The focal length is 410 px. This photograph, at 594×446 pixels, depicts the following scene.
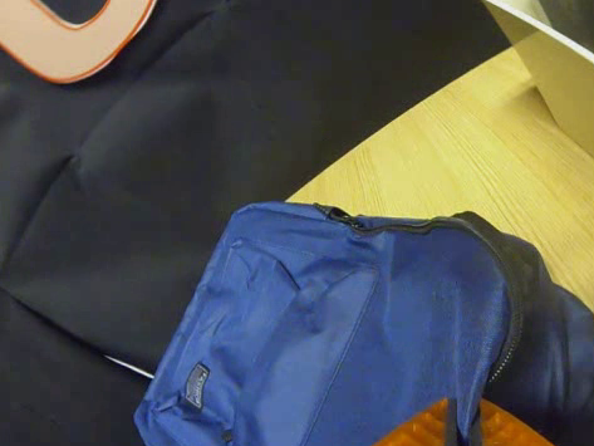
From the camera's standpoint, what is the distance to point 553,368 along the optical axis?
14.5cm

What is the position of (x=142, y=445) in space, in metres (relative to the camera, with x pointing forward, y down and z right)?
(0.514, 0.369, -0.284)

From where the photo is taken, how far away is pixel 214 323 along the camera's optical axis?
1.193 feet

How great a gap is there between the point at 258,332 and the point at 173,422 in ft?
0.414

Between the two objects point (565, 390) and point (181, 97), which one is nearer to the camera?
point (565, 390)

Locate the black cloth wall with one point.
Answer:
[62,155]

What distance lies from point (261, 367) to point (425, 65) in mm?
491

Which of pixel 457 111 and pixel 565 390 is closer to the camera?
pixel 565 390

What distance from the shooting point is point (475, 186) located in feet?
1.243

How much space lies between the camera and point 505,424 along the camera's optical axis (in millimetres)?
101

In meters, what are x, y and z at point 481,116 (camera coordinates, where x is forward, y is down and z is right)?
(0.446, -0.156, 0.220)

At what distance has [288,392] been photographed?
249 millimetres

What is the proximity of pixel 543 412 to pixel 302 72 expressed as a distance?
0.522 m

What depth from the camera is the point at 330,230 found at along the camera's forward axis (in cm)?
32.4

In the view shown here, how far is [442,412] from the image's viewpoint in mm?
117

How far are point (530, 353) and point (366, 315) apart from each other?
0.112 meters

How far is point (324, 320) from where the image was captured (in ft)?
0.886
